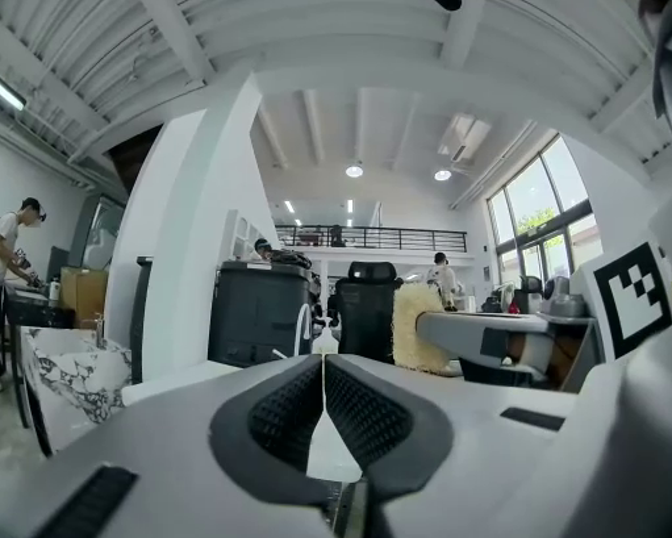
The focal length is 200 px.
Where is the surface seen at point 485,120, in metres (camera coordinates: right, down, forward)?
(3.786, -3.599, 3.534)

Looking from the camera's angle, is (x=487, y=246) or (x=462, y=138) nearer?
(x=462, y=138)

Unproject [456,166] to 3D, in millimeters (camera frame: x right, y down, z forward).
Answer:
(3851, -3170, 5302)

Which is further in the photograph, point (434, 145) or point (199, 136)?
point (434, 145)

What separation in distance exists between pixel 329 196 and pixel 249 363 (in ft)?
20.469

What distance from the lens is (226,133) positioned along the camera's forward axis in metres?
0.858

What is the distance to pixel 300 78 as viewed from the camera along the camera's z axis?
1051mm

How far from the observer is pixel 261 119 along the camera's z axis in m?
4.247

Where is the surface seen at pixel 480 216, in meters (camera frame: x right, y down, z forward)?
(4.789, -1.675, 5.665)

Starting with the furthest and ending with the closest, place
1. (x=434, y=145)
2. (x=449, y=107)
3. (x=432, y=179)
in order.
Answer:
(x=432, y=179) > (x=434, y=145) > (x=449, y=107)

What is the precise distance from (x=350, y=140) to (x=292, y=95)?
215.7 centimetres

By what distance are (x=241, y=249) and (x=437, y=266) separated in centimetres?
282.1

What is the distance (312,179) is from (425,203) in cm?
404.7

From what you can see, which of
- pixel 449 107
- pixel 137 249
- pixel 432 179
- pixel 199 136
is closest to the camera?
pixel 199 136

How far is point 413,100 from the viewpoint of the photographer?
3663 mm

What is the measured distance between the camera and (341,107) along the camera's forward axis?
420.9 cm

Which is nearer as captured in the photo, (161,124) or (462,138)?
(161,124)

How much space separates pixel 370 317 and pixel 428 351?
1.225 meters

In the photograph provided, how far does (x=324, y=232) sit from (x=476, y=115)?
18.970 ft

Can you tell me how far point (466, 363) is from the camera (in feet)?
0.436

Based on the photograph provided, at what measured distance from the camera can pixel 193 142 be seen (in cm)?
81.6

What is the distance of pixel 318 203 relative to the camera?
660.9 centimetres

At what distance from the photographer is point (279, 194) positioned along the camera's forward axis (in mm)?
6383
